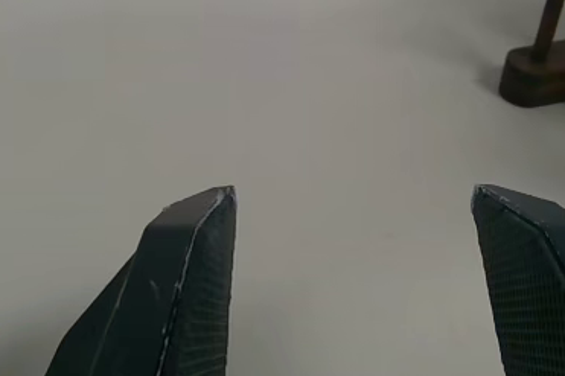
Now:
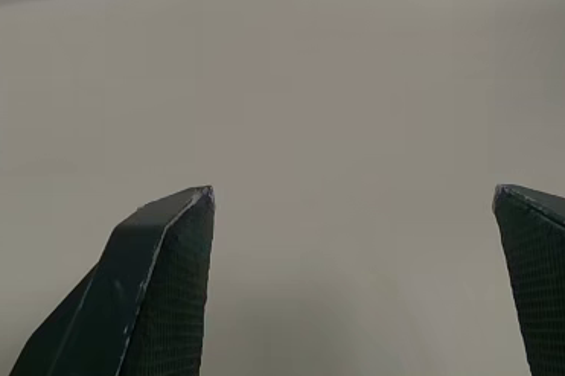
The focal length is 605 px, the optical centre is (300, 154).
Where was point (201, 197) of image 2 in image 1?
on the gripper
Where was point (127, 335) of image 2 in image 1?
on the gripper
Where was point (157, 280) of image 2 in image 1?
on the gripper
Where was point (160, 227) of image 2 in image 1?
on the gripper
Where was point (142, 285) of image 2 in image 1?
on the gripper
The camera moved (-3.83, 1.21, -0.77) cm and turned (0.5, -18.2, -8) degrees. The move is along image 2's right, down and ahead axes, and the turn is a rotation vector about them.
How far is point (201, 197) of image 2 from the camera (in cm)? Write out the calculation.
Match in image 1: it moves with the camera, so can't triangulate
Depth ~ 9.3 cm
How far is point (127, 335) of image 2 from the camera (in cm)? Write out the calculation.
Match in image 1: it moves with the camera, so can't triangulate
Depth ~ 6.1 cm
